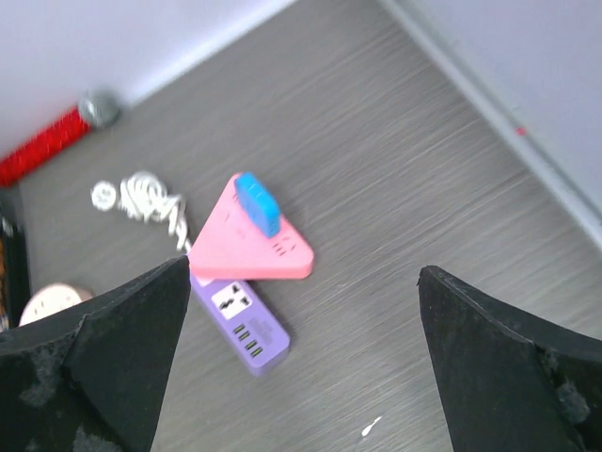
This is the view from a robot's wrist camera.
Compare the depth of the spot at x=200, y=153 and the spot at x=221, y=273; which is closer to the camera? Reply in plain English.
The spot at x=221, y=273, by the look of it.

Which one is less deep in the scene, the spot at x=152, y=288 or the pink strip at pixel x=239, y=247? Reply in plain English.
The spot at x=152, y=288.

Find the real distance, not the image one, between the pink strip at pixel x=239, y=247 and the spot at x=555, y=95. In cm, please. Reply in plain English.
About 38 cm, straight-line.

